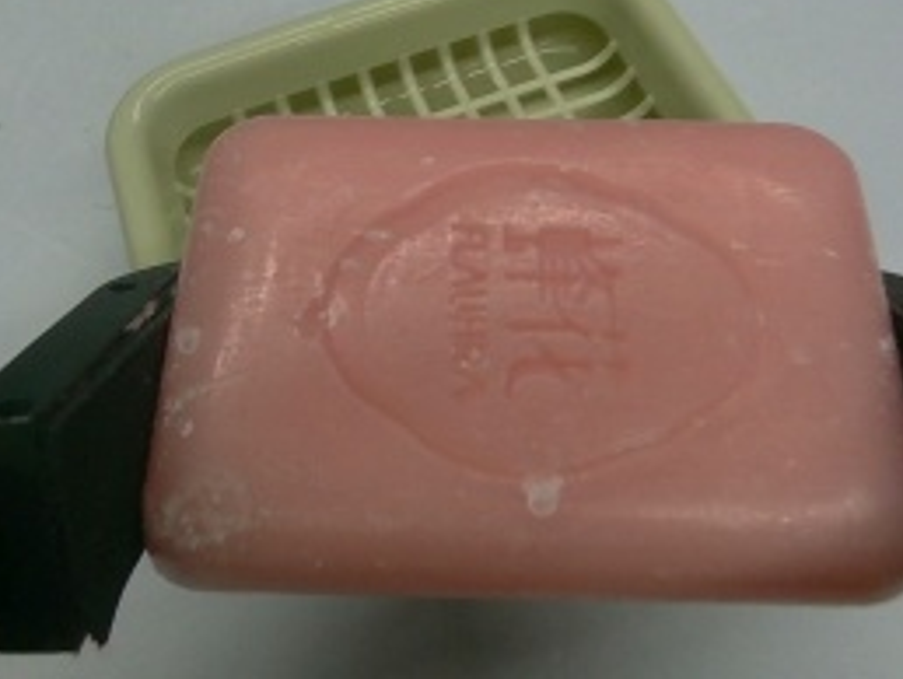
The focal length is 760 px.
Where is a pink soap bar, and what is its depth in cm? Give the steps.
Pixel: (533, 386)
Endpoints: (169, 351), (893, 364)
Span in the image = sqrt((893 - 169)^2 + (364 - 351)^2) = 724 px
Actual span: about 6.9 cm
Distance = focal length * actual span / span in the image = 760 * 6.9 / 724 = 7.2 cm
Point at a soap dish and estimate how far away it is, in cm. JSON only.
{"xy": [540, 36], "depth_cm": 18.1}
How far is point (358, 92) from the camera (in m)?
0.17
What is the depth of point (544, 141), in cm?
7.9
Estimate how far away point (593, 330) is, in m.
0.07
